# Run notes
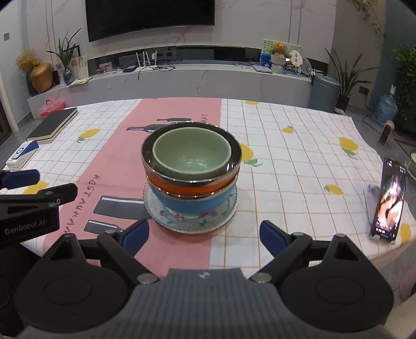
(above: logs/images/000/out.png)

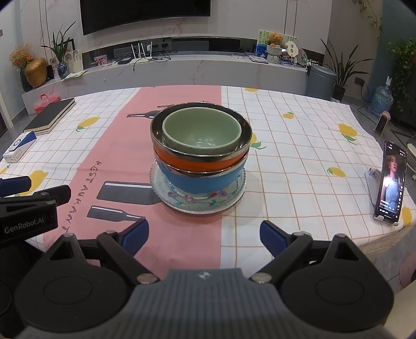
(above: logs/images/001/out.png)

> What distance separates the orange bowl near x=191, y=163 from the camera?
~0.20 m.
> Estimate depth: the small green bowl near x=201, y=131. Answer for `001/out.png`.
~0.27 m.
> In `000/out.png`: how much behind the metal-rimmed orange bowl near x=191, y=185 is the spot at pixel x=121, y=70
~1.36 m.
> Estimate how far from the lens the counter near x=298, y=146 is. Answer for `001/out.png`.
~0.41 m.
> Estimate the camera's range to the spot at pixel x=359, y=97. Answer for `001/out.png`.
~1.75 m.
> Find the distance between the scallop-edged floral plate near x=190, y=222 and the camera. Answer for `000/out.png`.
~0.27 m.
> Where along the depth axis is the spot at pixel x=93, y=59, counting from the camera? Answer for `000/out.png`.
~1.55 m.
